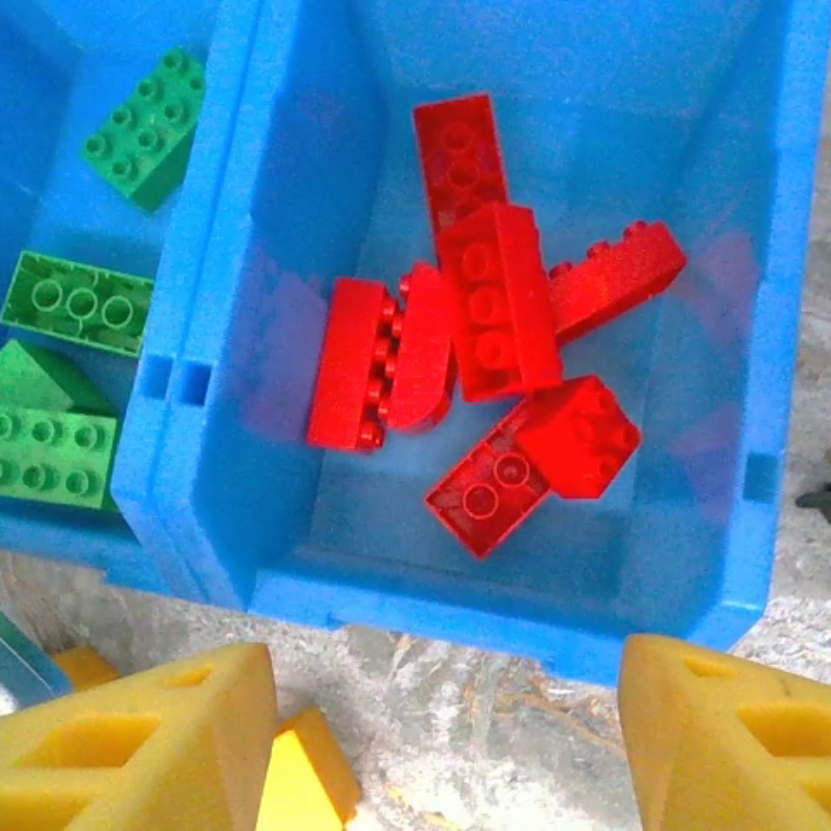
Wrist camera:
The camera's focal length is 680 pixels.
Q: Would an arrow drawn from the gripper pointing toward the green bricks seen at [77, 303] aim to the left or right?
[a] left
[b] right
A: a
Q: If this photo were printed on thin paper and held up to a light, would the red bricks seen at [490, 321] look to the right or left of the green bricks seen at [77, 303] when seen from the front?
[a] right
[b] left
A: a
